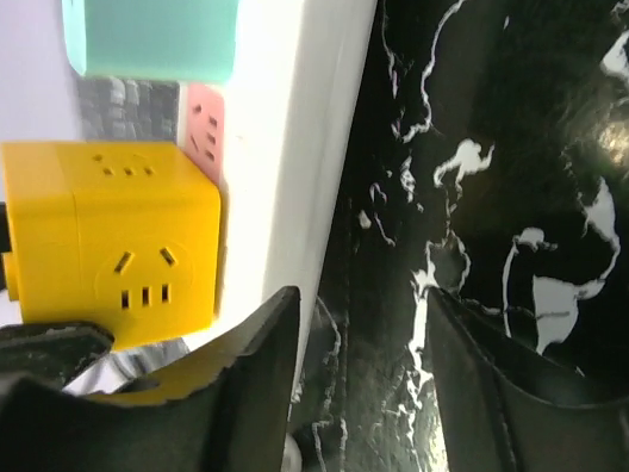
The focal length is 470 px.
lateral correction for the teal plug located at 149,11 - Left.
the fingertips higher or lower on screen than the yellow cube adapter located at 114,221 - Lower.
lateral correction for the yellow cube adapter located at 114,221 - Left.
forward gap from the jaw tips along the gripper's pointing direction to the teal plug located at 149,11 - 5 centimetres.
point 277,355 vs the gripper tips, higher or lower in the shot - Lower.
